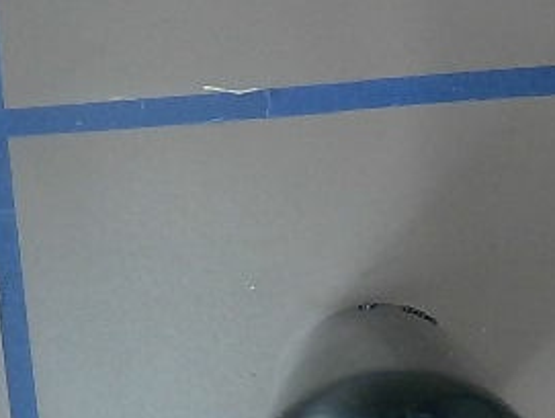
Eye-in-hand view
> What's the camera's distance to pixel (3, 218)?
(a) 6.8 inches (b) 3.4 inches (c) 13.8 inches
c
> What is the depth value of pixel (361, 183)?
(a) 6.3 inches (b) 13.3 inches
b
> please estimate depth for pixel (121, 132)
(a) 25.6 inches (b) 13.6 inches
b
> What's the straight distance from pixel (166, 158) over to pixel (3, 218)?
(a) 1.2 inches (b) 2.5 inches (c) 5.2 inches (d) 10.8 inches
b
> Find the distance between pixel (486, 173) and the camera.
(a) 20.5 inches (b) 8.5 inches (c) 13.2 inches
c
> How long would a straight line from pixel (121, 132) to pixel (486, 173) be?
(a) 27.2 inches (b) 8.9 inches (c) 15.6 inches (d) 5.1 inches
d
